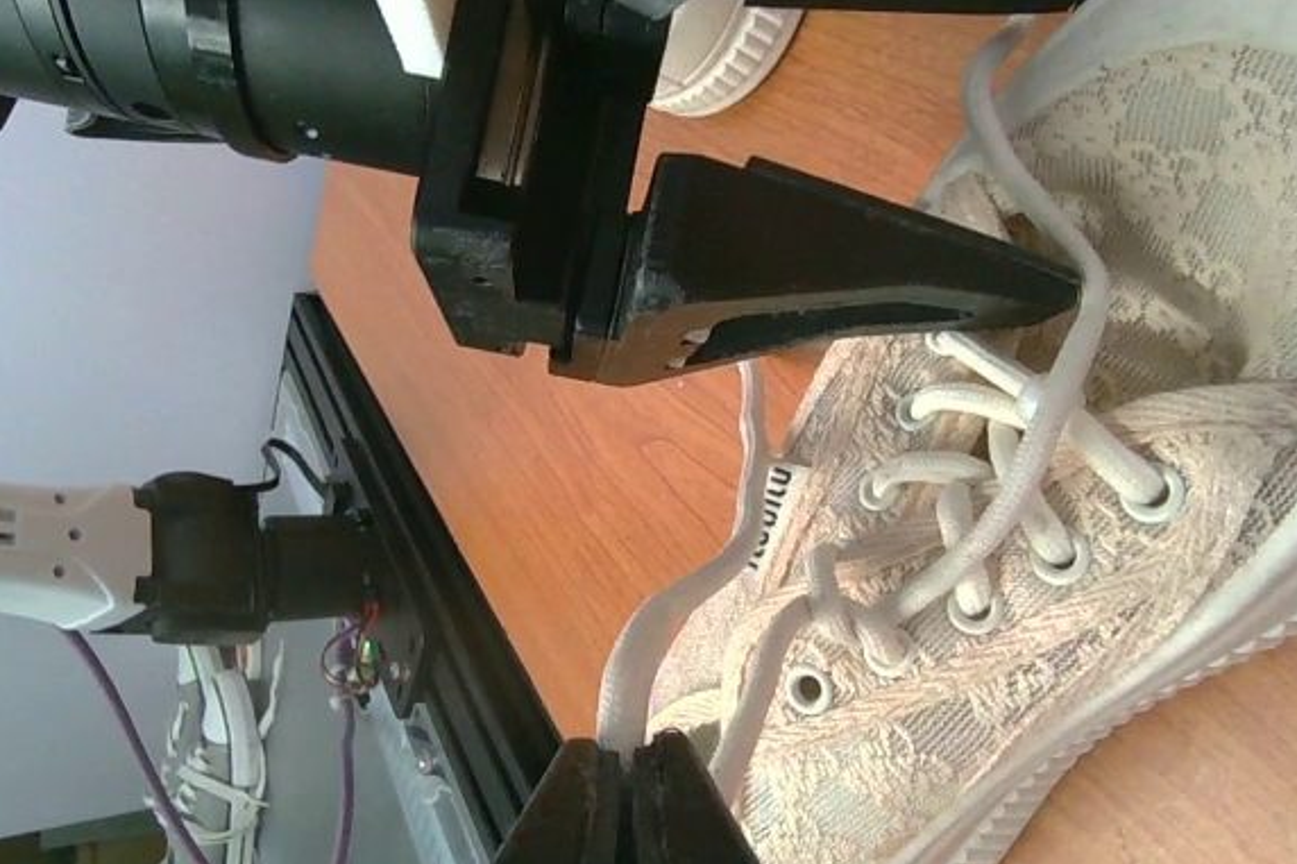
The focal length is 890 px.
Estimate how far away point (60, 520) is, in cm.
40.8
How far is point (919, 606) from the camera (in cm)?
14.2
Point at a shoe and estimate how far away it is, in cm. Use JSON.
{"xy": [899, 672], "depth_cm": 14.5}
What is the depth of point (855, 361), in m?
0.167
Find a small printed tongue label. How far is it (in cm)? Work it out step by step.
Location: (787, 477)
Edge pixels: (749, 568), (792, 463)
Size in the image = sqrt((792 - 749)**2 + (568 - 463)**2) = 113 px
True size ~ 2.2 cm
Distance = focal length * true size / size in the image = 890 * 2.2 / 113 = 17.3 cm
